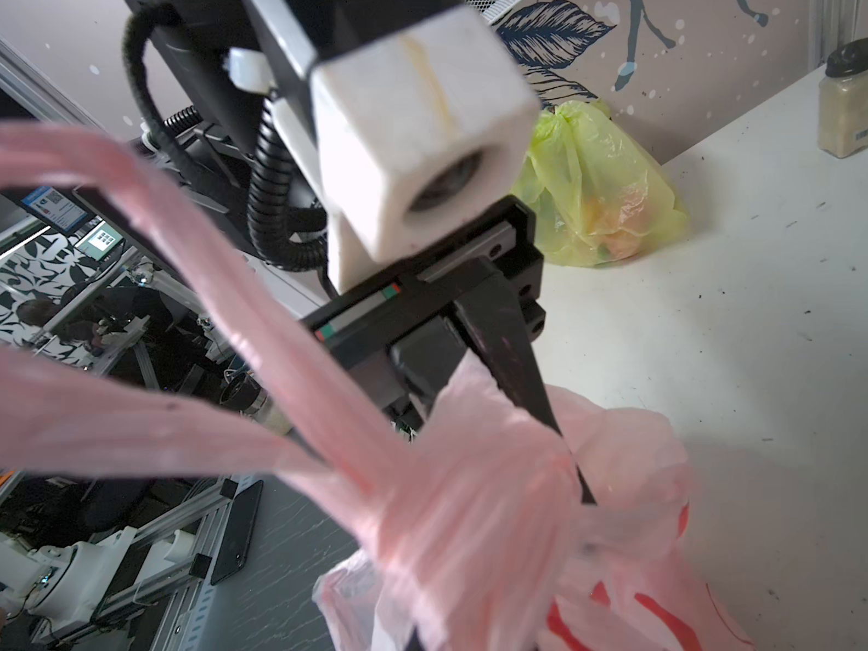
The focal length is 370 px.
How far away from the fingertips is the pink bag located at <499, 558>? 28 mm
